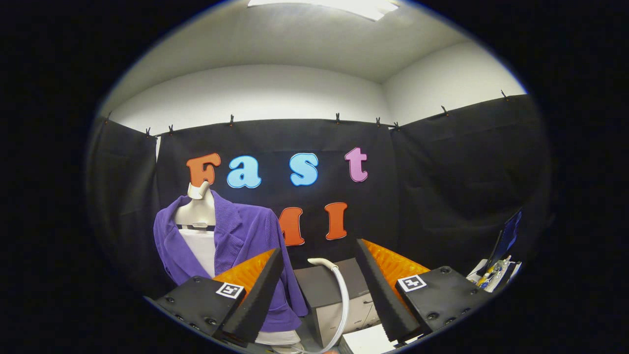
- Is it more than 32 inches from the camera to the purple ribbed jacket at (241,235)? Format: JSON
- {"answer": false}
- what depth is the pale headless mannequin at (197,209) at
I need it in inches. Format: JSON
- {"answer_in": 13.7}
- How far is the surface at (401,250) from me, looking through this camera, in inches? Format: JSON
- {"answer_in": 49.8}
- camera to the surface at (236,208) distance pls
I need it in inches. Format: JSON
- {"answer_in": 14.9}
